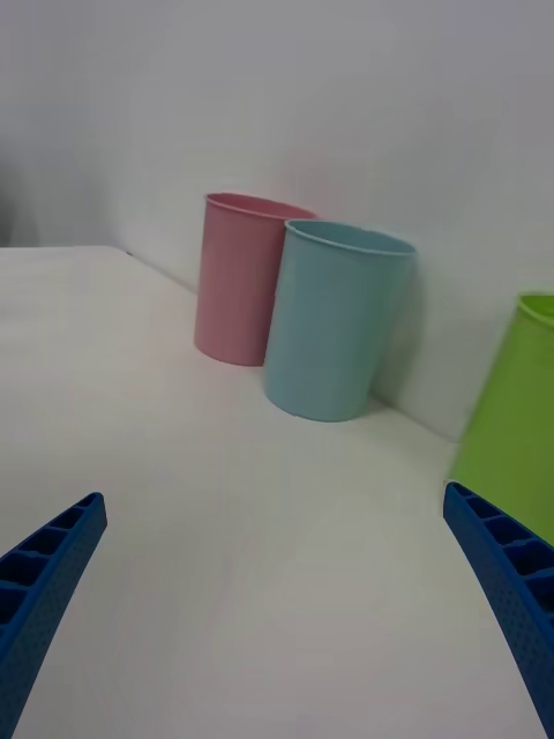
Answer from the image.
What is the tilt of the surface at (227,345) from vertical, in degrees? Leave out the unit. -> 2
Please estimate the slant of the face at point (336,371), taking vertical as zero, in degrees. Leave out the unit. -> 0
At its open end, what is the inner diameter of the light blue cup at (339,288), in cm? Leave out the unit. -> 15.0
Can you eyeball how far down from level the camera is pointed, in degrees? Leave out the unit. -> 26
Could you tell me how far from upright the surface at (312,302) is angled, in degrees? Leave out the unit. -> 3
